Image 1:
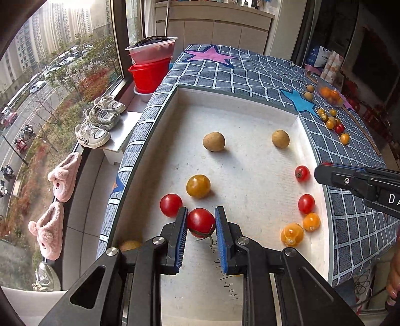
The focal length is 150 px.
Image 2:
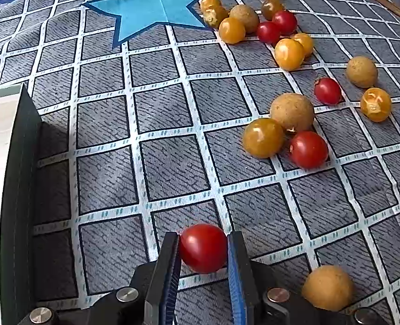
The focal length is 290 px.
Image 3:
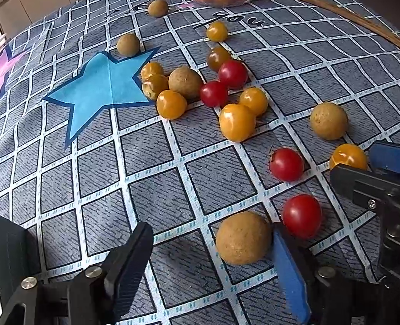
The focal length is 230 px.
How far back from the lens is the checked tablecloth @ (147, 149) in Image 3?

Around 0.158 m.

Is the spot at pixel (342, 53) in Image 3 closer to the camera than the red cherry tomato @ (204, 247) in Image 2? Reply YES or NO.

NO.

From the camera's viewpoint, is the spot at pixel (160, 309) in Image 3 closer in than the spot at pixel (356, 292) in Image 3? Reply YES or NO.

NO.

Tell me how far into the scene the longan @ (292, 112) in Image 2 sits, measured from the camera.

Around 0.158 m.

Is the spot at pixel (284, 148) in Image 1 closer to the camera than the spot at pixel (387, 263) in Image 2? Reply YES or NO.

NO.

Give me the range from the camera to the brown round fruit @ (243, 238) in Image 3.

Around 0.103 m.

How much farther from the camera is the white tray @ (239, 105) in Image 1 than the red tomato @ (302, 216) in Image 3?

0.116 m.

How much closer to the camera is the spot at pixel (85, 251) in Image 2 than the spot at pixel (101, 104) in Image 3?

0.058 m.

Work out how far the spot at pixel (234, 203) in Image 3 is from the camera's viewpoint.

Around 0.134 m.

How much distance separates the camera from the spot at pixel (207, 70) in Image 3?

Around 0.194 m.

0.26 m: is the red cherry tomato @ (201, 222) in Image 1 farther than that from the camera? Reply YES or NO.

NO.

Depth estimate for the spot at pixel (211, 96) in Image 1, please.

Around 0.217 m.

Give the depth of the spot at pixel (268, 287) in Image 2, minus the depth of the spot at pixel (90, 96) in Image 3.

-0.115 m.

